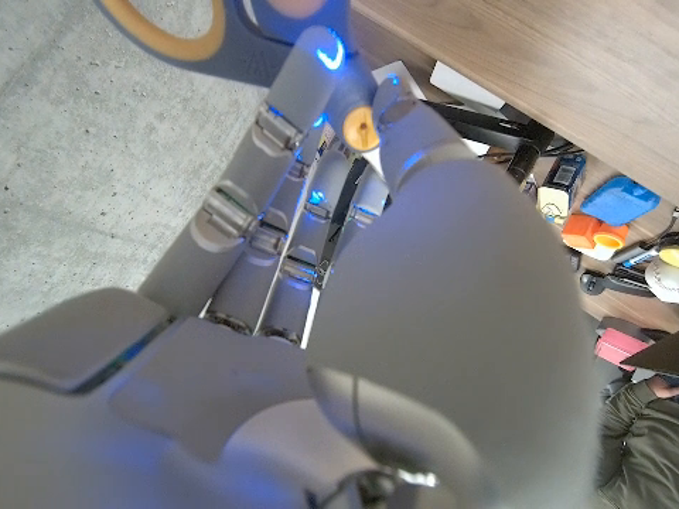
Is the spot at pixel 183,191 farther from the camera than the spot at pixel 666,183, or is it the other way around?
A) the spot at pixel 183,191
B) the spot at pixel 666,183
A) the spot at pixel 183,191
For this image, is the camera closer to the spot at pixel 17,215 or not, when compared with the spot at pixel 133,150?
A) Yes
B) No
A) Yes
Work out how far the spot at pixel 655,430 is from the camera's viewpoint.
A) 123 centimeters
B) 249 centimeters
A) 123 centimeters
